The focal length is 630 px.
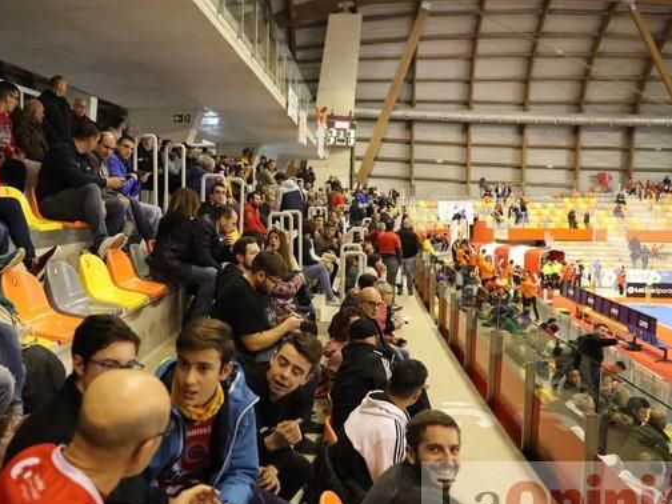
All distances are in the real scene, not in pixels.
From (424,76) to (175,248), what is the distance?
2663 centimetres

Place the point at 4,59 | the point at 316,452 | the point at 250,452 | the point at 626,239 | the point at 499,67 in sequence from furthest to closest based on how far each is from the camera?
the point at 499,67 → the point at 626,239 → the point at 4,59 → the point at 316,452 → the point at 250,452

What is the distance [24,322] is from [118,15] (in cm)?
332

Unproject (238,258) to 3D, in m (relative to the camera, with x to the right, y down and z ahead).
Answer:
(-0.70, 0.04, 4.50)

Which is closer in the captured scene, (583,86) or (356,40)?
(356,40)

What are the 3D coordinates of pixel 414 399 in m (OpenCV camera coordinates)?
(0.36, 0.69, 3.03)

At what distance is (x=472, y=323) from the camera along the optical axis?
7.49 m

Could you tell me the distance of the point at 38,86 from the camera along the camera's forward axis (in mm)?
9983

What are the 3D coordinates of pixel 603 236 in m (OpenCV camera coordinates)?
(9.66, -0.56, 23.91)

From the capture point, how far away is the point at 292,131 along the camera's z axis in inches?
649

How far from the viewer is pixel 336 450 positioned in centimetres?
283

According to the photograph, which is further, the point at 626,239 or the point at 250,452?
the point at 626,239

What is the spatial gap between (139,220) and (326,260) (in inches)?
125

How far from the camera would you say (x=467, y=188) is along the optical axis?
31.9 m

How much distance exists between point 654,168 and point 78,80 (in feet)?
101

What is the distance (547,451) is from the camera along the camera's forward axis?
15.7 ft

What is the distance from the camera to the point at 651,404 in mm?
3776

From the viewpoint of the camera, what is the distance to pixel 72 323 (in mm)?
3504

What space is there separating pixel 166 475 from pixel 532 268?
17.6 metres

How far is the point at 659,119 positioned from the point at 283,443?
32.7 metres

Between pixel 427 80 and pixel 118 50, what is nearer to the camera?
pixel 118 50

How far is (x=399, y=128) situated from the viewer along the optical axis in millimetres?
31623

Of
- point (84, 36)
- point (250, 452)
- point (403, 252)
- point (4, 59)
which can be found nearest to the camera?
point (250, 452)
